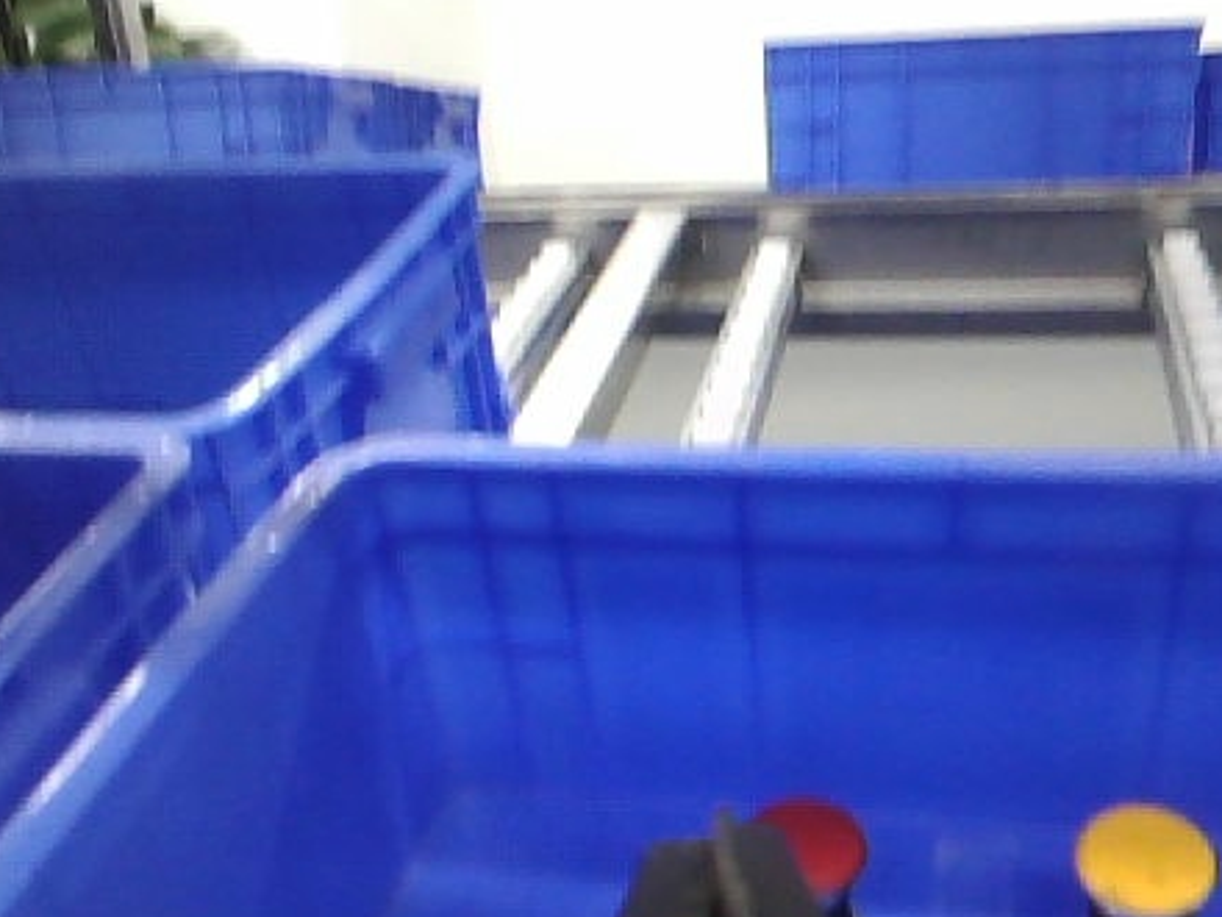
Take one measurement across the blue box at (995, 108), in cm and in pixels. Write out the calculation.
Actual size ≈ 42.9 cm
Opposite edges: (771, 118), (1192, 101)
Apparent size = √((1192 − 771)² + (118 − 101)²) = 421 px
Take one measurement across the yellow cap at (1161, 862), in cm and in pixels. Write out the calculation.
Actual size ≈ 3.9 cm
Opposite edges: (1076, 862), (1215, 862)
Apparent size = 1215 − 1076 = 139 px
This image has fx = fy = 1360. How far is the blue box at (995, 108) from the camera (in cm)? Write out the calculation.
Depth = focal length × actual size / apparent size = 1360 × 42.9 / 421 = 138.6 cm
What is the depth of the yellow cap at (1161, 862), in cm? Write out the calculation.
Depth = focal length × actual size / apparent size = 1360 × 3.9 / 139 = 38.2 cm
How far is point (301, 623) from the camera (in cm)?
43.6
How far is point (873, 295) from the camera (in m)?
1.102
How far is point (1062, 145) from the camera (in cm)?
143.3
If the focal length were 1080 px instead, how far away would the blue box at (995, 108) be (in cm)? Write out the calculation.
Depth = focal length × actual size / apparent size = 1080 × 42.9 / 421 = 110.1 cm
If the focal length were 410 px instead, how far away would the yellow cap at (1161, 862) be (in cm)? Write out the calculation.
Depth = focal length × actual size / apparent size = 410 × 3.9 / 139 = 11.5 cm
